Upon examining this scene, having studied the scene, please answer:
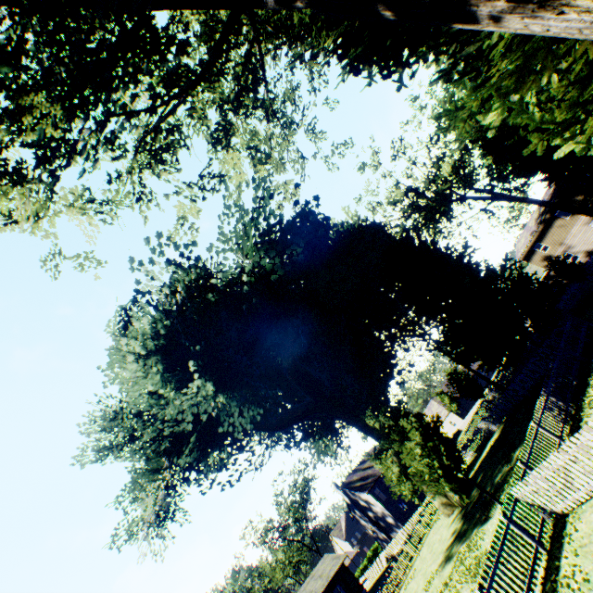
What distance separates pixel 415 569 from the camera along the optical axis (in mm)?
23219

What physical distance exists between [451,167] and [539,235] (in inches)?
750

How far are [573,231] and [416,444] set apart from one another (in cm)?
4175

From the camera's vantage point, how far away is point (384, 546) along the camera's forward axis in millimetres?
50812

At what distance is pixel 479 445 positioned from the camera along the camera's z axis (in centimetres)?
2886

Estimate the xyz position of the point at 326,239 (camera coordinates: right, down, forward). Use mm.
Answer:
(1936, -3664, 19062)

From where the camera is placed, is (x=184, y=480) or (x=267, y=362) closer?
(x=267, y=362)

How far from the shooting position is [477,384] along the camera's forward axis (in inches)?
1387

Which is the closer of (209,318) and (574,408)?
(574,408)

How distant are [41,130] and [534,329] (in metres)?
33.7

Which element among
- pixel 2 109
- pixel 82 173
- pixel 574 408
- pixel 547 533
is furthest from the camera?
pixel 574 408

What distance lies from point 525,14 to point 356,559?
104658 mm

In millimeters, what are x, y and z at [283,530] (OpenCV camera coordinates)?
(-2389, 44681, 56625)

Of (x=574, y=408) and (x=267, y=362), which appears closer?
(x=574, y=408)

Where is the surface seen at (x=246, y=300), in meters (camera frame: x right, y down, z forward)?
(-4.08, 0.34, 23.95)

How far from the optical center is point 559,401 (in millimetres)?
13984

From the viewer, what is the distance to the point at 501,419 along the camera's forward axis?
1041 inches

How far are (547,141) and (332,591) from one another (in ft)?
160

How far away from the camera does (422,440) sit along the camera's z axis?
51.2ft

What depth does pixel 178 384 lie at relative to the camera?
20328 mm

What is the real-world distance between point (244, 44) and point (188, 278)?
18427 mm

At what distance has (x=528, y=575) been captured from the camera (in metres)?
8.45

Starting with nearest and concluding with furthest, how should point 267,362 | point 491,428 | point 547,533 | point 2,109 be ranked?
point 2,109, point 547,533, point 267,362, point 491,428
